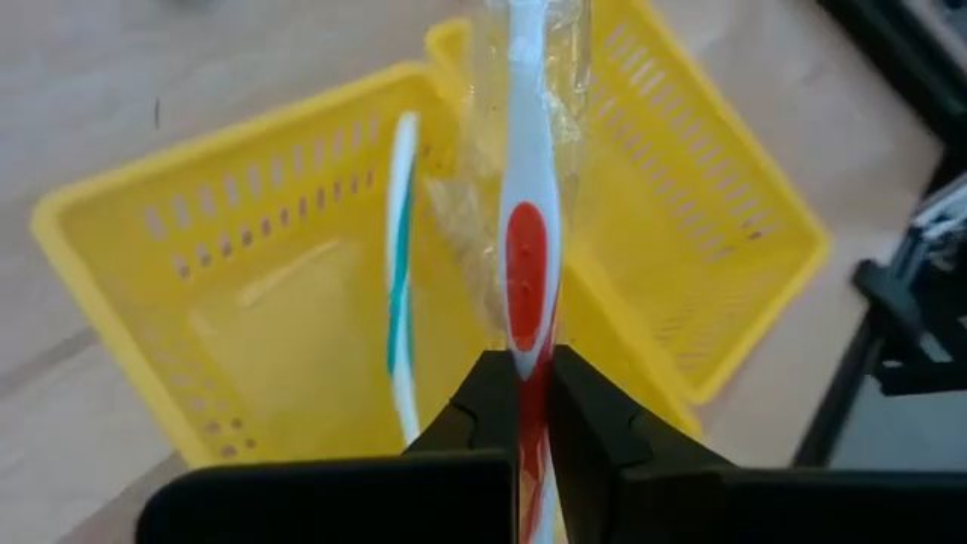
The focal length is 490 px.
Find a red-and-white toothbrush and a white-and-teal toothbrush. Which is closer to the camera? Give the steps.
Red-and-white toothbrush: at (529, 248), depth ≈ 9.2 cm
White-and-teal toothbrush: at (408, 127), depth ≈ 17.0 cm
Depths: 9.2 < 17.0
Closer: red-and-white toothbrush
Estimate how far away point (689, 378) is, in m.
0.177
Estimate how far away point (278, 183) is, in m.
0.157
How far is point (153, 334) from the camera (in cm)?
15.8
